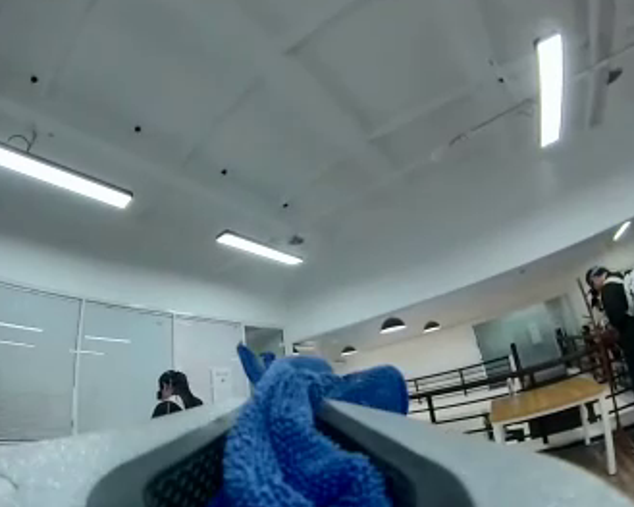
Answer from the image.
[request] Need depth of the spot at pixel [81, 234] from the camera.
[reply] 260.7 cm
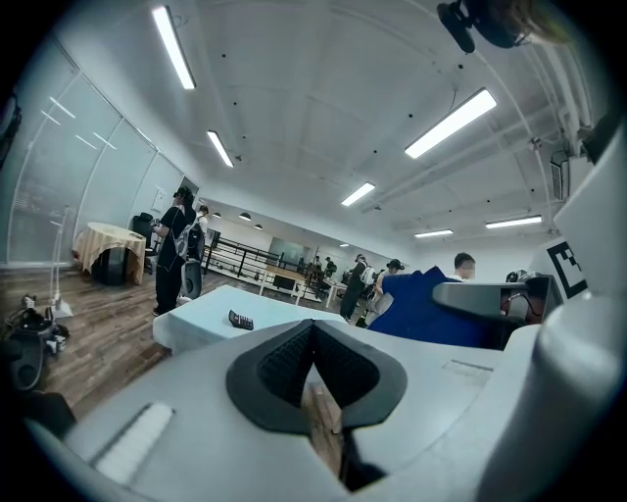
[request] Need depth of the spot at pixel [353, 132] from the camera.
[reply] 231.0 cm
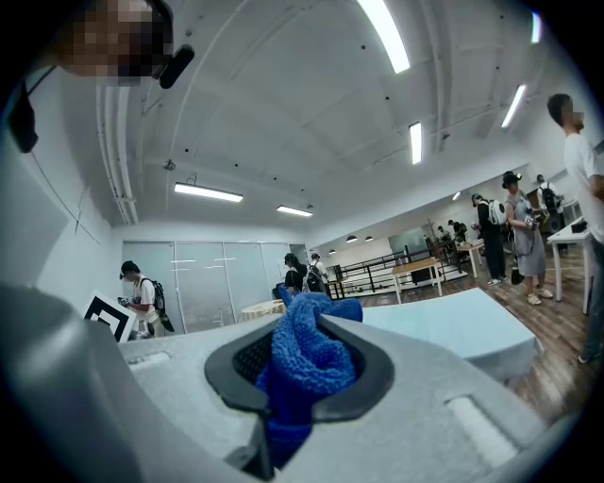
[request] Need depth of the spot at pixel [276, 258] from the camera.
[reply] 423.4 cm
